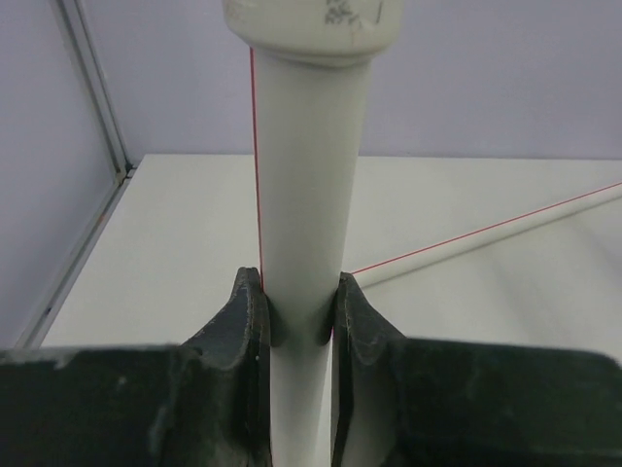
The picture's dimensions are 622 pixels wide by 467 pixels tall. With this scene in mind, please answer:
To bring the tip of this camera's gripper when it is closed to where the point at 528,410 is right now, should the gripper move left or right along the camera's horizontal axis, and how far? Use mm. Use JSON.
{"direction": "right", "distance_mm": 21}

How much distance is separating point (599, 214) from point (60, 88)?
826mm

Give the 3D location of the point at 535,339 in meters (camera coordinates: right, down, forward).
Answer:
(0.251, 0.116, 0.424)

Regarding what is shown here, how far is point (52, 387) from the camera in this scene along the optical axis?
32 mm

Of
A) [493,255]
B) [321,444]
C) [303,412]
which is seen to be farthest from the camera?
[493,255]

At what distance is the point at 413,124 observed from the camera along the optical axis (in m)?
0.673

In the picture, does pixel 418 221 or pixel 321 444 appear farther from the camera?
pixel 418 221

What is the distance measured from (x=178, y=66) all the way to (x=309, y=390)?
0.588 m

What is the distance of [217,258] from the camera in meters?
0.496

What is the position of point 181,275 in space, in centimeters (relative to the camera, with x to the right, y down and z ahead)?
(-16.3, 5.0, 47.3)

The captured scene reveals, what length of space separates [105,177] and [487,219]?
2.064 ft

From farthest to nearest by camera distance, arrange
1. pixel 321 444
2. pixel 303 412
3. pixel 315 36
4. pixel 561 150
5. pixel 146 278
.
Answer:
pixel 561 150, pixel 146 278, pixel 321 444, pixel 303 412, pixel 315 36

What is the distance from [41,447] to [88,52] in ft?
2.201

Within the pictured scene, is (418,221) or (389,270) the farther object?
(418,221)

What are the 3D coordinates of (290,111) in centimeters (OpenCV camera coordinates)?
(-0.4, -2.3, 7.2)

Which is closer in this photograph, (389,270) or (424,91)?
(389,270)

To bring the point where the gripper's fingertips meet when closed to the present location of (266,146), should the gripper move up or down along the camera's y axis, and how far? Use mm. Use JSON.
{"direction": "up", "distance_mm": 37}

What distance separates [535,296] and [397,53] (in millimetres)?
405

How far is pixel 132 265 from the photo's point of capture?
0.483 metres

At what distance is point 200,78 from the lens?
602 mm

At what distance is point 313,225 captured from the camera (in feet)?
0.298

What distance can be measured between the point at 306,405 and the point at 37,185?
0.502 meters

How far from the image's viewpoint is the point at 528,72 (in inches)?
24.43

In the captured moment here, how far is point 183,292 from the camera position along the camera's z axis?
454 mm

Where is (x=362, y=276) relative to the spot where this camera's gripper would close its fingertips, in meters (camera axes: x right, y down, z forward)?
(0.064, 0.032, 0.315)

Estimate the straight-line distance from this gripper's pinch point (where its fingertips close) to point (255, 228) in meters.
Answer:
0.402

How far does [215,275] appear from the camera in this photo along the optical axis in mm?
475
